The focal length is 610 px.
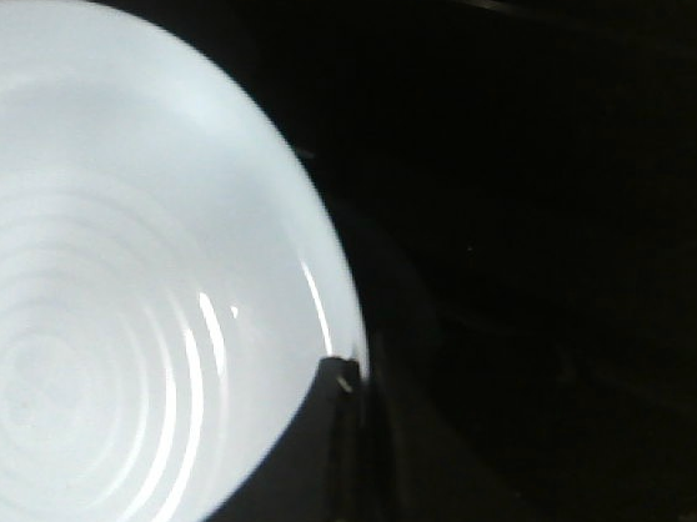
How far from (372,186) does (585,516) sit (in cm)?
10.9

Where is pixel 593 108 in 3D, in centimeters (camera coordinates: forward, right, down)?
(17.9, 7.2, -4.5)

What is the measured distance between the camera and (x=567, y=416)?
0.169 metres

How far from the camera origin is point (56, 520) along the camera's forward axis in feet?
0.461

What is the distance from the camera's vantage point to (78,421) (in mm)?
142

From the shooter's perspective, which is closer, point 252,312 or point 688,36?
point 252,312

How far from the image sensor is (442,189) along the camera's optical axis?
0.615ft

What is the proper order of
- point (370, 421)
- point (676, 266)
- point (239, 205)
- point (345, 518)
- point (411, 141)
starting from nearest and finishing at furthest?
point (345, 518)
point (370, 421)
point (239, 205)
point (676, 266)
point (411, 141)

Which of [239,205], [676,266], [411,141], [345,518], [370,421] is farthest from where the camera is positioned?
[411,141]

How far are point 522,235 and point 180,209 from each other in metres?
0.098

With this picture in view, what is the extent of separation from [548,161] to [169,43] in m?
0.111

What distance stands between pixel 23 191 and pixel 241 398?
2.81 inches

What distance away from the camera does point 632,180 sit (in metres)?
0.174

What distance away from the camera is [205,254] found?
0.140m

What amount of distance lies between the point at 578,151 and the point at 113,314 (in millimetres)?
134

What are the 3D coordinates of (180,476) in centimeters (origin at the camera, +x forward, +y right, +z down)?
(14.0, -3.7, 4.8)

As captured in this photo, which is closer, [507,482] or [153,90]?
[153,90]

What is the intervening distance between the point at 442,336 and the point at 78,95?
0.378 feet

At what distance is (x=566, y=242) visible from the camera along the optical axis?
0.176 metres

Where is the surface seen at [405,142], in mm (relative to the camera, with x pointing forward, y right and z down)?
(193, 18, -37)

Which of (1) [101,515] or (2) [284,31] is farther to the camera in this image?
(2) [284,31]

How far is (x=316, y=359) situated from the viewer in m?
0.128

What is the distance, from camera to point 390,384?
0.100 metres
